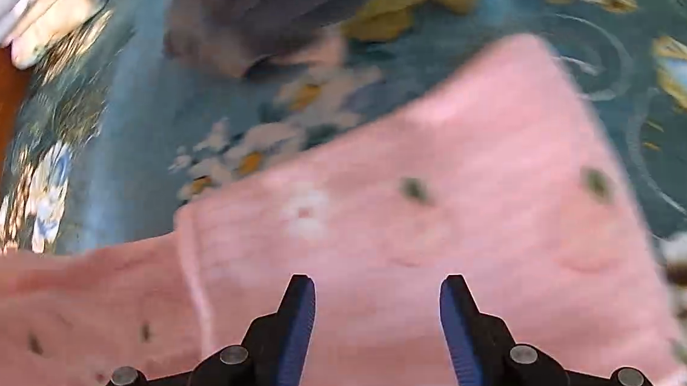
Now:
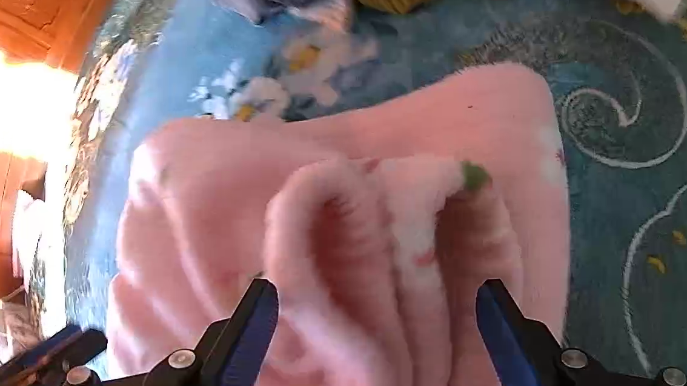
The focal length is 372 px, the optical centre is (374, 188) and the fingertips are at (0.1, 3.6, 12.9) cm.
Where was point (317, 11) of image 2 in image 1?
[309, 53]
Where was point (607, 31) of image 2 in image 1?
[552, 19]
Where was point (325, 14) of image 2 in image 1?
[319, 54]
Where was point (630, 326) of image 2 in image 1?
[656, 189]
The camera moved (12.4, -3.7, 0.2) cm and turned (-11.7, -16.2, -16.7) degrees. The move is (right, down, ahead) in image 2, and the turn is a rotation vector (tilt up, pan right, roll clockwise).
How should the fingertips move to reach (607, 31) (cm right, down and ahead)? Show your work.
In image 1: (552, 19)
Lens distortion: too large to triangulate
Depth: about 19.1 cm
Right of the camera: about 15.2 cm
Down from the camera: about -10.2 cm
From the fingertips = (right, down, depth) - fingertips = (15.2, -10.2, 19.1) - (0.1, 3.6, 12.9) = (15.1, -13.8, 6.2) cm
Between the fingers? no
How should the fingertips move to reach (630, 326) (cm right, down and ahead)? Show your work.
In image 1: (656, 189)
Lens distortion: too large to triangulate
Depth: about 14.9 cm
Right of the camera: about 13.2 cm
Down from the camera: about 7.2 cm
From the fingertips = (right, down, depth) - fingertips = (13.2, 7.2, 14.9) - (0.1, 3.6, 12.9) = (13.1, 3.6, 2.0) cm
Between the fingers? no
